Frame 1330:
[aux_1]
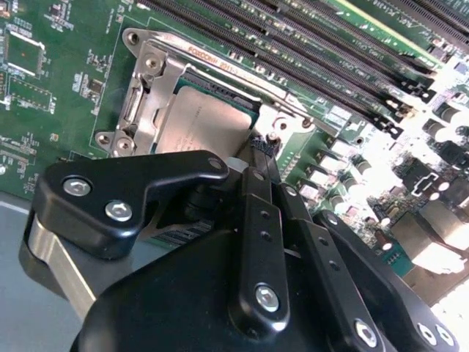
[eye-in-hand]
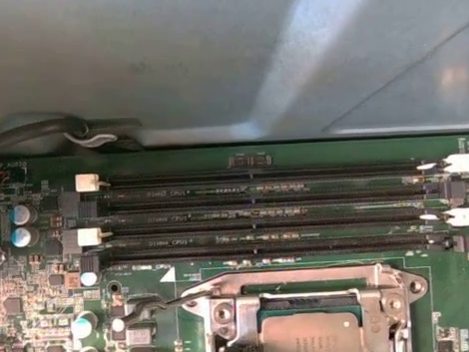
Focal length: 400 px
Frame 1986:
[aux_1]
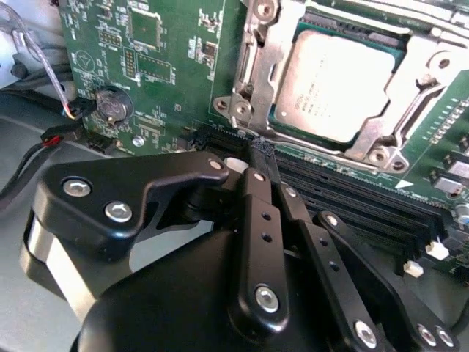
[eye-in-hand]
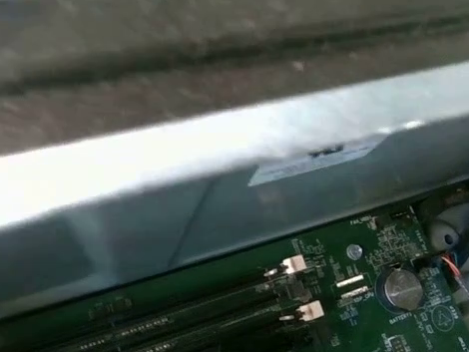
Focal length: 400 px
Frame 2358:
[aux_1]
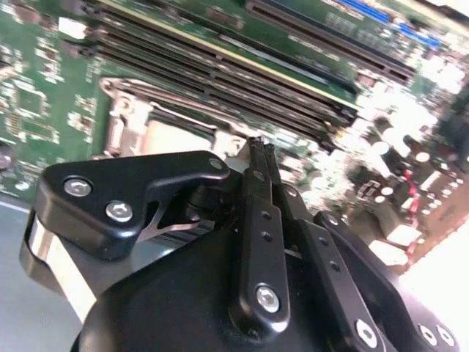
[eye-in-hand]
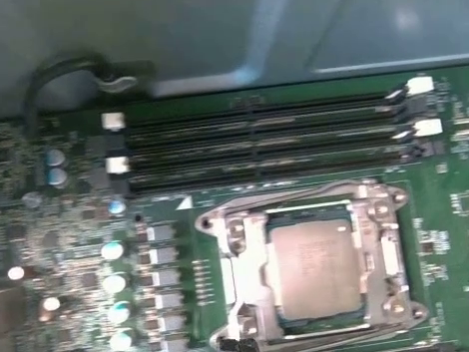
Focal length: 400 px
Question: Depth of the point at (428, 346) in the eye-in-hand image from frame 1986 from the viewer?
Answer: approximately 7.4 inches

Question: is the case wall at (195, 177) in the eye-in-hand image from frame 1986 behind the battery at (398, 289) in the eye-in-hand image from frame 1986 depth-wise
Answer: no

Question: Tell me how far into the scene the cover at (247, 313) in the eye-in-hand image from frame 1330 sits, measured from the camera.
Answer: approximately 6.0 inches

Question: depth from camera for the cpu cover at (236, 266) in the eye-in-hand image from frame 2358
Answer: approximately 7.1 inches

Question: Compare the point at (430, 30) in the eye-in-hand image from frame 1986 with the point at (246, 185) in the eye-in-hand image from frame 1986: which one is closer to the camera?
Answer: the point at (430, 30) in the eye-in-hand image from frame 1986

